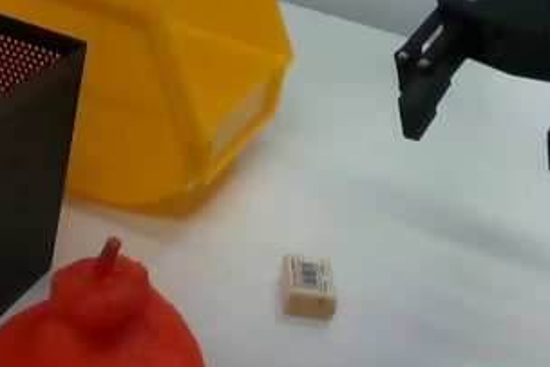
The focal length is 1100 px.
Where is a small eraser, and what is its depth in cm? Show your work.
Position in the image: (304, 279)
Endpoints: (281, 287), (333, 287)
Span in the image = 333 - 281 = 52 px
Real span: about 2.4 cm
Distance = focal length * real span / span in the image = 1100 * 2.4 / 52 = 50.8 cm
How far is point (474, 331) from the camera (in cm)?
51.1
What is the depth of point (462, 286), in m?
0.55
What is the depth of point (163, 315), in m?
0.37
